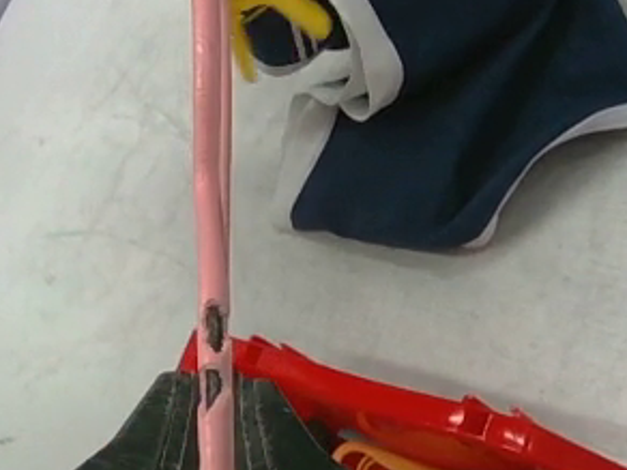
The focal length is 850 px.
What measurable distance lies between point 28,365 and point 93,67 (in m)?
0.24

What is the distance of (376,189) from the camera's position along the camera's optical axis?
0.37 m

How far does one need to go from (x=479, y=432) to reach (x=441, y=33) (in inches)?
7.09

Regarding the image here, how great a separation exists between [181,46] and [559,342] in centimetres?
34.3

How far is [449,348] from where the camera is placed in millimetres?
342

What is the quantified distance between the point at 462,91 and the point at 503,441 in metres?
0.18

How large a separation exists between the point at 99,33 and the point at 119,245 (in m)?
0.21

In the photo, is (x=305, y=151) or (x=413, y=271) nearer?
(x=413, y=271)

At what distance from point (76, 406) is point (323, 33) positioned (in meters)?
0.25

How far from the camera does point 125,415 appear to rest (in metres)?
0.43

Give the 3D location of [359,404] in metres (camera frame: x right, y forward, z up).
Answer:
(0.014, 0.260, -0.052)

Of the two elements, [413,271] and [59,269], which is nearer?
[413,271]

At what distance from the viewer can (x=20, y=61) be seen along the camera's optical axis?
70.3 centimetres

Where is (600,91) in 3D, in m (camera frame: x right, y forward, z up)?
(0.108, 0.339, 0.055)

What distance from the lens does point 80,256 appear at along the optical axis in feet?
1.71

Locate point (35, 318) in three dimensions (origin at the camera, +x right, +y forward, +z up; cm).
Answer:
(-17.7, 52.2, -5.3)

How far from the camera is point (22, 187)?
23.84 inches

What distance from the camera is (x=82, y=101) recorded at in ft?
1.99

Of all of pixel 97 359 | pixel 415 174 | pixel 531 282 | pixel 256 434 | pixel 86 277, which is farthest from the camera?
pixel 86 277

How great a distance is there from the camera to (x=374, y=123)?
1.279 ft

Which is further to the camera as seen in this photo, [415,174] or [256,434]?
[415,174]

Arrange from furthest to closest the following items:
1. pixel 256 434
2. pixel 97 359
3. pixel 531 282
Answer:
pixel 97 359 → pixel 531 282 → pixel 256 434

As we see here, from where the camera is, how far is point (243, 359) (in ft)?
0.96
